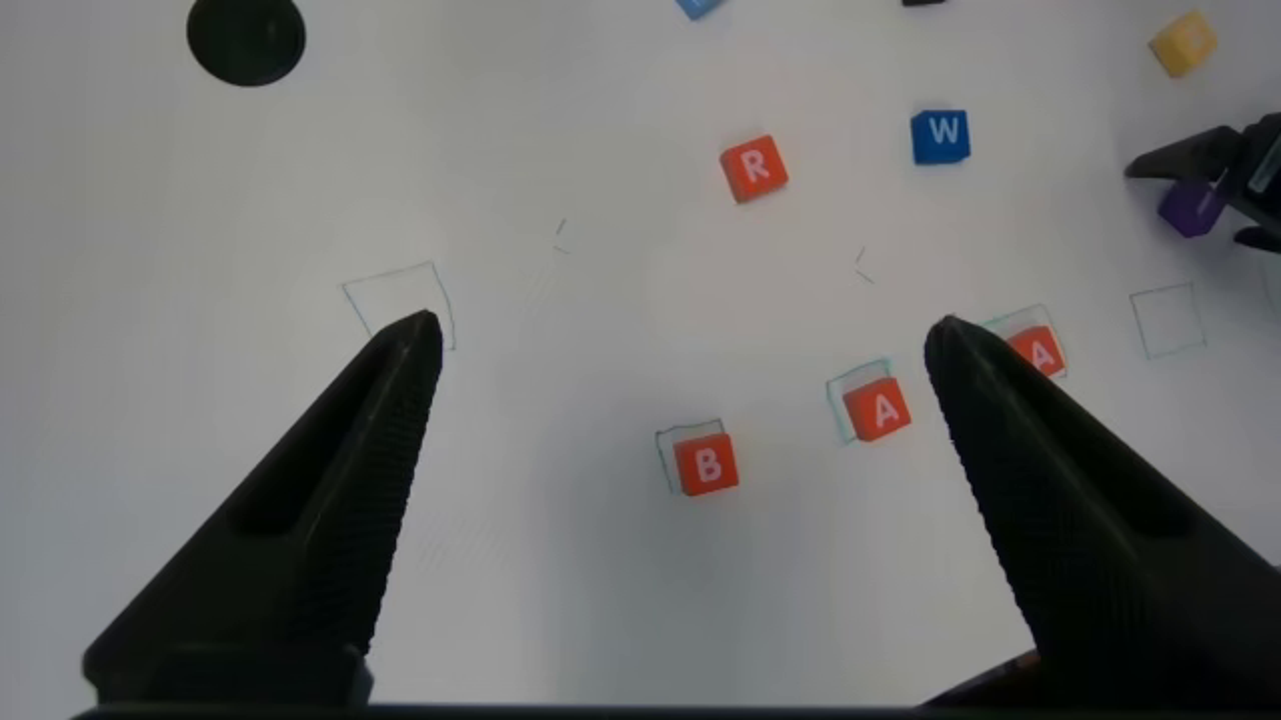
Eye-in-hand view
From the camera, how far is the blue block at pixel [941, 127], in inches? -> 15.6 in
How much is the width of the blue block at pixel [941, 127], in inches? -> 1.3 in
